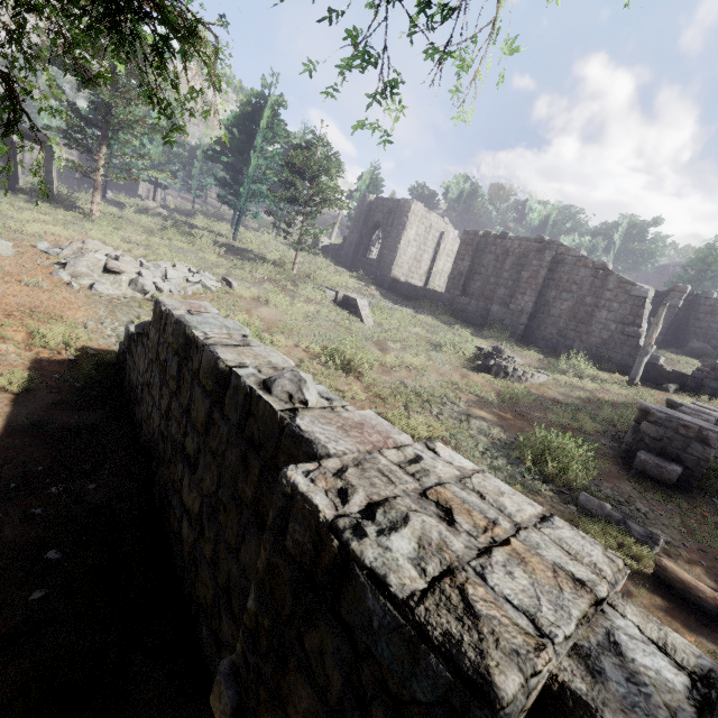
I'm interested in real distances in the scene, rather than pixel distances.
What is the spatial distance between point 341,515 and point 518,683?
0.82 metres

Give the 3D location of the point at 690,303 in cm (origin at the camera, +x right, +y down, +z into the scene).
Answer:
(2112, -354, 2288)

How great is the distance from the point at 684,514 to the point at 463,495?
8.29 metres

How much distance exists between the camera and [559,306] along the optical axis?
781 inches

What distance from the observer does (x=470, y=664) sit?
1085 millimetres

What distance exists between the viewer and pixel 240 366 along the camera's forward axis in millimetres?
3365

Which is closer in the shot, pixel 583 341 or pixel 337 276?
pixel 583 341

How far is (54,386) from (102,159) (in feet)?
60.1

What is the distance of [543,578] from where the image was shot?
60.1 inches

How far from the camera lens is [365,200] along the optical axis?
29.9 meters

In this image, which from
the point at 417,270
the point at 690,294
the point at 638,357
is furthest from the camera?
the point at 417,270

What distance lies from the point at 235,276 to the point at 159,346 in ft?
39.5

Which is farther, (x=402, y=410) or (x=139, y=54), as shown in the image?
(x=139, y=54)

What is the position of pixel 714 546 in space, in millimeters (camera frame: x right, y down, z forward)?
(6479, 3429, 6551)

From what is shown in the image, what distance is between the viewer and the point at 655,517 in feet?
23.1

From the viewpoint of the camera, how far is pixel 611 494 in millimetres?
7637

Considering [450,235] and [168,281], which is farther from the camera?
[450,235]

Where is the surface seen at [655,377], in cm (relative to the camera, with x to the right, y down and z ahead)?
(1373, 86, 1661)

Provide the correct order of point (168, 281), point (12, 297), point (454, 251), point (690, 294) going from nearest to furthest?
1. point (12, 297)
2. point (168, 281)
3. point (690, 294)
4. point (454, 251)

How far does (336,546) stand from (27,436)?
5903 millimetres

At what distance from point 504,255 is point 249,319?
56.1ft

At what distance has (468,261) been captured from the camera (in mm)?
23781

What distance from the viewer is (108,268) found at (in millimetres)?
10820
